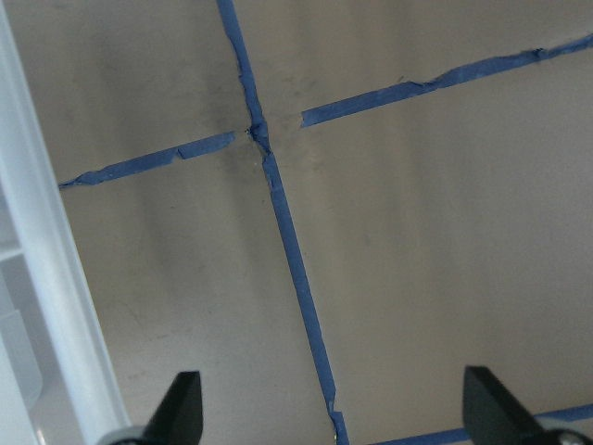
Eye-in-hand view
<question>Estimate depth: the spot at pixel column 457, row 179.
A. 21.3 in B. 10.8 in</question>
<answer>B. 10.8 in</answer>
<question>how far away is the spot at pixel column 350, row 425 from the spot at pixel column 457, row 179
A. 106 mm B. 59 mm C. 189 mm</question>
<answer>C. 189 mm</answer>
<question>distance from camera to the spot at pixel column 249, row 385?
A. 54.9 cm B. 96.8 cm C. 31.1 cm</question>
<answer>C. 31.1 cm</answer>
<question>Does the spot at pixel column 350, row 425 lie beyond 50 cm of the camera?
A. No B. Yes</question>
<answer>A. No</answer>
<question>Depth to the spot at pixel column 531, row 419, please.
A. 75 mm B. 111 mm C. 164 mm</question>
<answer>B. 111 mm</answer>
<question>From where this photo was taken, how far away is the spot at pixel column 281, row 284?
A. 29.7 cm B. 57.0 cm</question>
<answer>A. 29.7 cm</answer>
